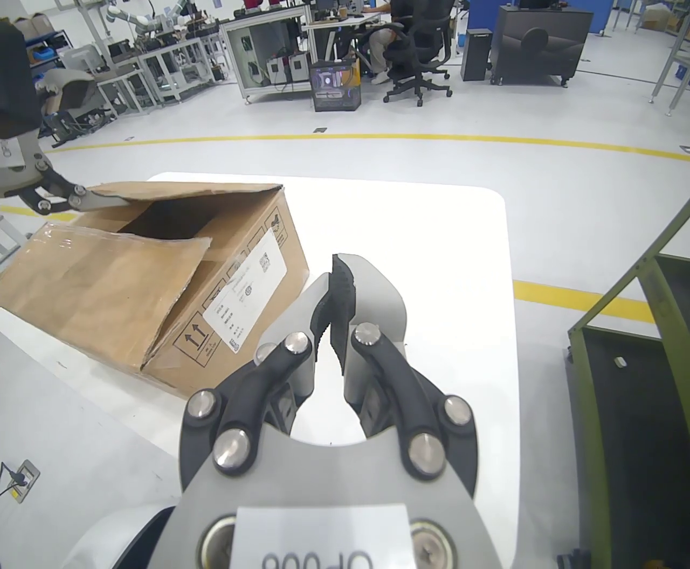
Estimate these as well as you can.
the white printed label at column 252, row 283 ↔ the spot at pixel column 231, row 314 distance: 4cm.
distance camera to the white printed label at column 252, row 283: 29cm.
viewer distance to the spot at pixel column 99, row 150: 312cm.
3D distance between the spot at pixel column 328, row 143 and the spot at pixel column 413, row 28: 125cm.
